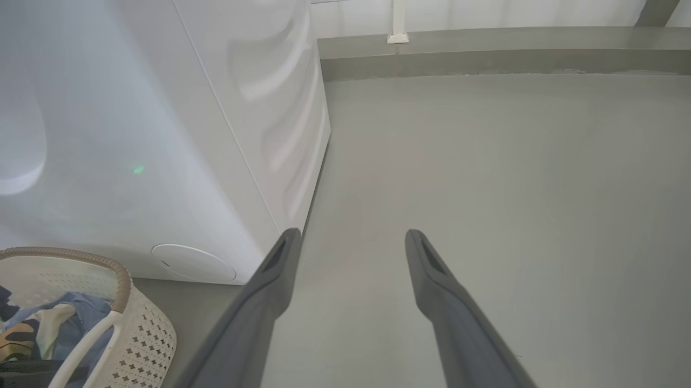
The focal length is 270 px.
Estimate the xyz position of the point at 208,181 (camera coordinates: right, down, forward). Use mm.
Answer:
(-117, -28, 230)

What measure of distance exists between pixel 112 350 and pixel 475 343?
0.33 m

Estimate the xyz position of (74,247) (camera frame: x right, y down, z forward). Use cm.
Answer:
(-37.9, 4.6, 36.2)

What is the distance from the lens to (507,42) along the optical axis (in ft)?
2.77

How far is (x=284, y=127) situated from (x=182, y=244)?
0.650 feet

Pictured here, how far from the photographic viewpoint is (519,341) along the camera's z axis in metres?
0.33

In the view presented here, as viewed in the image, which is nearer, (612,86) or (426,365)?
(426,365)

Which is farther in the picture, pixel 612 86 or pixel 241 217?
pixel 612 86

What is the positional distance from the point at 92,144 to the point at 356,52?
879 millimetres

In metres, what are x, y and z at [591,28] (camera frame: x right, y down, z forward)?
(0.885, -0.662, 0.886)

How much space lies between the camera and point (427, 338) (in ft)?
1.14

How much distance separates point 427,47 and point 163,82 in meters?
0.93

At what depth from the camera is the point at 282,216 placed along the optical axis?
1.201ft

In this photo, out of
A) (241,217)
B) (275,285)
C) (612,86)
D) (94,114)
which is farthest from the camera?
(612,86)

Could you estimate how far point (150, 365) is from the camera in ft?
1.02

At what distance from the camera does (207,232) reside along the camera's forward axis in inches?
11.53

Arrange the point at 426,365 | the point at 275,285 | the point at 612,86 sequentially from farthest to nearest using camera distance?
the point at 612,86
the point at 426,365
the point at 275,285

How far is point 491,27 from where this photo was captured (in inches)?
38.22

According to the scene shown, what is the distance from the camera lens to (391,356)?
1.115 feet

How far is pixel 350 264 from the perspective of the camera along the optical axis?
0.43m

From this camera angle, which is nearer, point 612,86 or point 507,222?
point 507,222

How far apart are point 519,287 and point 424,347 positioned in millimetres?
170
